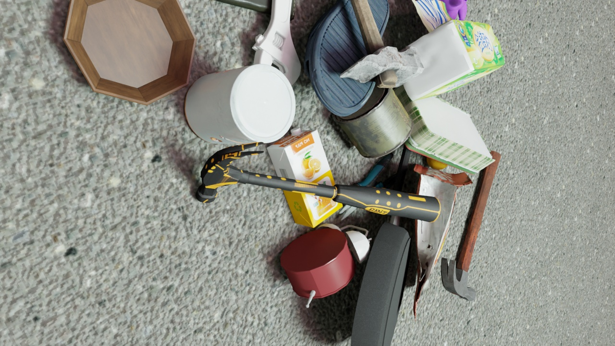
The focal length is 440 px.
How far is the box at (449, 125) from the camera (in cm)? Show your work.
Edges: (394, 90), (493, 161)
True span ≈ 20.3 cm
Span in the image = sqrt((493 - 394)^2 + (161 - 90)^2) = 122 px
Distance from the camera = focal length * true span / span in the image = 440 * 20.3 / 122 = 73.2 cm
